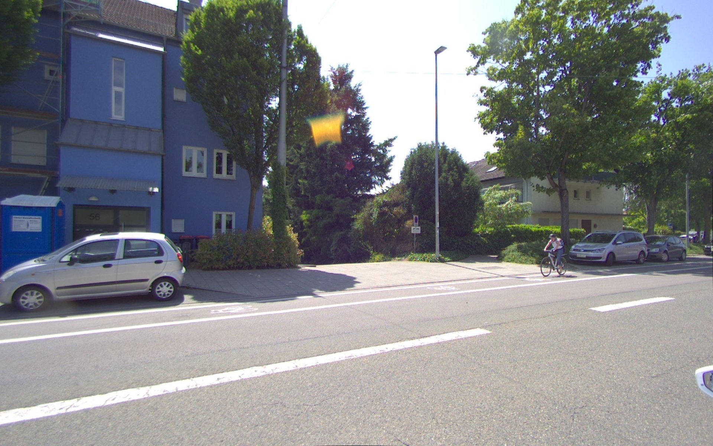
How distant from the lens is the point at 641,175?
2732cm

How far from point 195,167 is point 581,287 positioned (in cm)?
1807

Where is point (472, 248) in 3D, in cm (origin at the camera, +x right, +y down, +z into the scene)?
(688, 135, 2228)

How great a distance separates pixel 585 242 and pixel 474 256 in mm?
5342

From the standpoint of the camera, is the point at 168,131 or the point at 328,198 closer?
the point at 168,131

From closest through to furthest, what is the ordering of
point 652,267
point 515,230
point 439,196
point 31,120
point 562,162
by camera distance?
point 31,120 < point 652,267 < point 439,196 < point 562,162 < point 515,230

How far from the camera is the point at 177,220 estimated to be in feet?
51.6

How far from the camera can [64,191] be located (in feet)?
38.7

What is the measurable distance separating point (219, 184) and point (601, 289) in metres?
14.7

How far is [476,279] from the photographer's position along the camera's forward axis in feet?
37.9

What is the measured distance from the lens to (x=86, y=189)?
12063 mm

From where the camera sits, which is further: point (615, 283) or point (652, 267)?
point (652, 267)

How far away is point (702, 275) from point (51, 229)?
2001cm

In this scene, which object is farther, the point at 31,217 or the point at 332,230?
the point at 332,230

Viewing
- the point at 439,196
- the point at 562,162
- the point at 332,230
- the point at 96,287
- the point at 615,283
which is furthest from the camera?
the point at 332,230

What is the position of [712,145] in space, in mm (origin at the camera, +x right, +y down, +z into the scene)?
(24360, -5342, 25193)

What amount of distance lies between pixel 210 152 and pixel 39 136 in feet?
19.2

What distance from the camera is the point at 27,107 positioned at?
42.3 ft

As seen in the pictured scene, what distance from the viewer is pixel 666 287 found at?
9.24 m

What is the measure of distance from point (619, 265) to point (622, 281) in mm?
7118

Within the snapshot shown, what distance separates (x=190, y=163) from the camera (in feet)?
52.5

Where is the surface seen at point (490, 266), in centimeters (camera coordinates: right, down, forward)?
(554, 166, 1547)

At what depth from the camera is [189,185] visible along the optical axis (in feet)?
52.2
